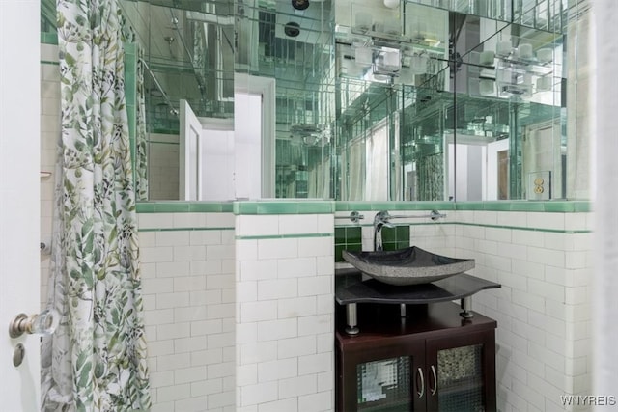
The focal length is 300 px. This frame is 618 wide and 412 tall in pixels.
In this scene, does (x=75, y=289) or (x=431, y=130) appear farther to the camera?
(x=431, y=130)

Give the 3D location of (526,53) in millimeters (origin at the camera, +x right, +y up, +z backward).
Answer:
(1342, 941, -1833)

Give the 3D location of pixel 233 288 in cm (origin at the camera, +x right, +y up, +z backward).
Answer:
(-43, -47, -170)

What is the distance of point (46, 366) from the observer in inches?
53.7

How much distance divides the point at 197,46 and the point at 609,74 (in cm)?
193

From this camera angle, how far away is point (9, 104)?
2.20 ft

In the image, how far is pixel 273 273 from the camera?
1.26 m

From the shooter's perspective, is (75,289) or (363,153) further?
(363,153)

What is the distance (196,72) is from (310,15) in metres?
0.74

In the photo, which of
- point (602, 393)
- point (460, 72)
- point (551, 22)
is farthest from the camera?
point (460, 72)

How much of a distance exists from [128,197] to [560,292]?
2113 mm

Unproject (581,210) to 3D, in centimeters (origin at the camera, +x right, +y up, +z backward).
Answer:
(120, -2, -131)

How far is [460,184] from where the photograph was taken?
6.51ft

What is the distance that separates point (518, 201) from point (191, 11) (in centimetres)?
213

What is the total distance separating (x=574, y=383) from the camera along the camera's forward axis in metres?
1.33

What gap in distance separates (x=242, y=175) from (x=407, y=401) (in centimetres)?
126

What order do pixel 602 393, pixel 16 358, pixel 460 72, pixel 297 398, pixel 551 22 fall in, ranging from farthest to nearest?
pixel 460 72
pixel 551 22
pixel 297 398
pixel 16 358
pixel 602 393

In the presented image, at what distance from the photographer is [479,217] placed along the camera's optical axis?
183cm

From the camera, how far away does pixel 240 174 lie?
50.8 inches

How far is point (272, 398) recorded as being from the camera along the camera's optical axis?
1.26m

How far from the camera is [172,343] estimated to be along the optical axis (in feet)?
5.32

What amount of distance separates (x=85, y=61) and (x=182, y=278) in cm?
112

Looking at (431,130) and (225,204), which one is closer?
(225,204)
